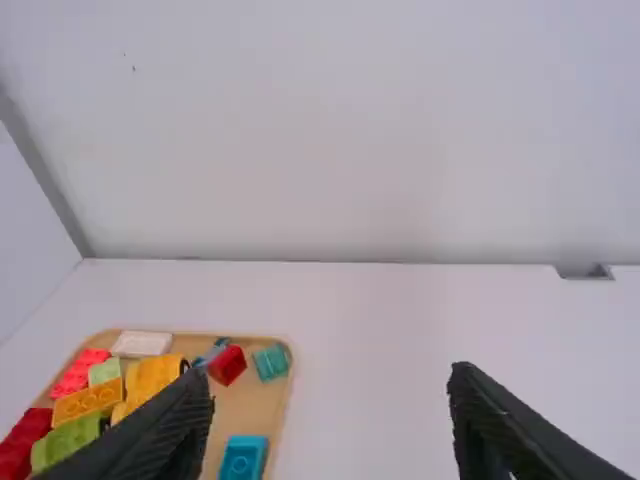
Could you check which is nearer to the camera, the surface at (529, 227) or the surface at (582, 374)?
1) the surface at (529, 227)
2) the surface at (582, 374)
2
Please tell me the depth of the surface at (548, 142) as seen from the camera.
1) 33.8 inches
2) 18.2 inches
2
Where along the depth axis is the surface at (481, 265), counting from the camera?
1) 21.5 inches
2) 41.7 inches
1
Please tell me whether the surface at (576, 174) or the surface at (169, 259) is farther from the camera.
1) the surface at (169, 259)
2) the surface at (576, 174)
1
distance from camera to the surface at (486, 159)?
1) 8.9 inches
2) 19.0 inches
2
